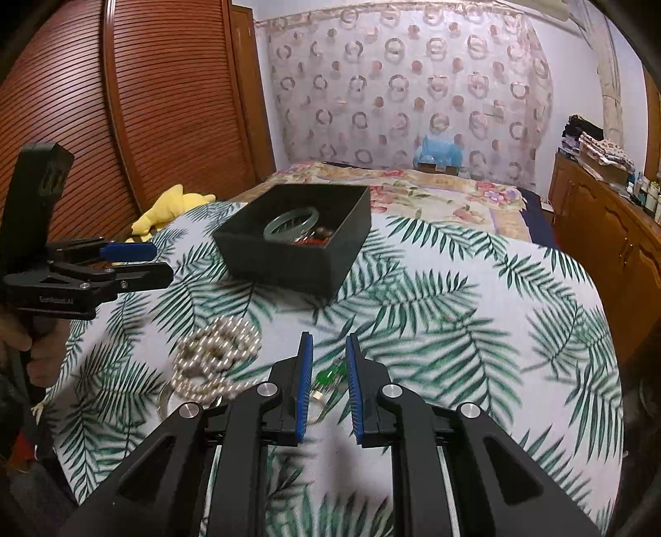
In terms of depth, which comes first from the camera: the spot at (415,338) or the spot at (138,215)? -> spot at (415,338)
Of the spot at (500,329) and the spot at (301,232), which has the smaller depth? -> spot at (500,329)
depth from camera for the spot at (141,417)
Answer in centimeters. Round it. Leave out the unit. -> 14
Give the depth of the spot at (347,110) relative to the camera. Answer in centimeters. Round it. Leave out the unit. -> 172
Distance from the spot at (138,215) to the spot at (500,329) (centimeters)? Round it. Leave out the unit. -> 115
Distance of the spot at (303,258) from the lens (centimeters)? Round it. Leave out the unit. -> 20
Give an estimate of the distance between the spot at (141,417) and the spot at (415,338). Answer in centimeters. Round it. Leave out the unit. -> 24
